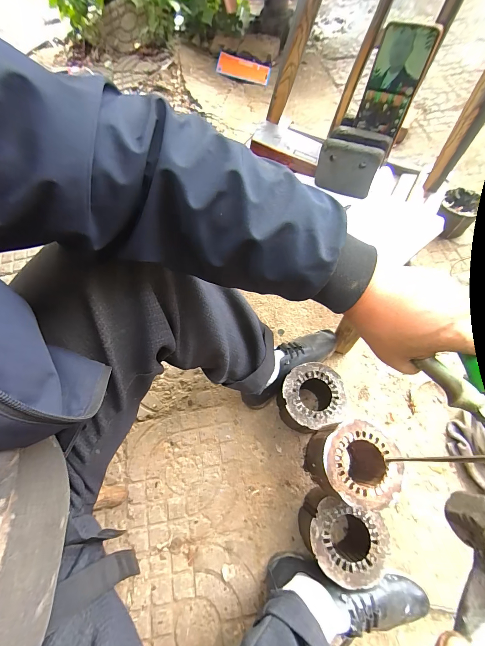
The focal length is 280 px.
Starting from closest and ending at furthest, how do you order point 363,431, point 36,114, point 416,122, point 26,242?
1. point 36,114
2. point 26,242
3. point 363,431
4. point 416,122

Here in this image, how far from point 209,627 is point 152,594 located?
4.69 inches

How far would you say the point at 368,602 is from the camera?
0.442m

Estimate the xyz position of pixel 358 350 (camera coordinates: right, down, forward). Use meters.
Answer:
(0.297, 0.071, 0.712)

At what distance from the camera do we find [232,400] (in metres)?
0.666

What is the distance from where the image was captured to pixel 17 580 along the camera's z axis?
199 millimetres

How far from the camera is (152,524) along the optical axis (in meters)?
0.566

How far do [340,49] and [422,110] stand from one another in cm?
54.1

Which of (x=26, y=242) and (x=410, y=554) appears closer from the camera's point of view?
(x=26, y=242)

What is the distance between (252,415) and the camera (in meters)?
0.652

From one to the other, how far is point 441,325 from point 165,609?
671mm

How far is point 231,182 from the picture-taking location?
212 millimetres

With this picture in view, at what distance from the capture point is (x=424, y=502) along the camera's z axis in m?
0.583

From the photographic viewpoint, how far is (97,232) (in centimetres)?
20.5

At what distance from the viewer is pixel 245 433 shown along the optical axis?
0.636 m

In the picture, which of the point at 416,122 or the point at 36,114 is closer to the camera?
the point at 36,114

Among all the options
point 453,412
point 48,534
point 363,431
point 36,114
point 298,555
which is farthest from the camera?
point 453,412

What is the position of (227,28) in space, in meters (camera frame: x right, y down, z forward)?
(-0.065, -1.294, 1.217)

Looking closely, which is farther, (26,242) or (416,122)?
(416,122)

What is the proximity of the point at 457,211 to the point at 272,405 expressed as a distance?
0.763 meters

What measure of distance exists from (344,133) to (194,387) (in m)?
0.606

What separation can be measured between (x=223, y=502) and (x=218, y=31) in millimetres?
1852

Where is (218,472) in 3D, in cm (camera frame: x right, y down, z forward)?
(-5.2, 32.5, 60.2)
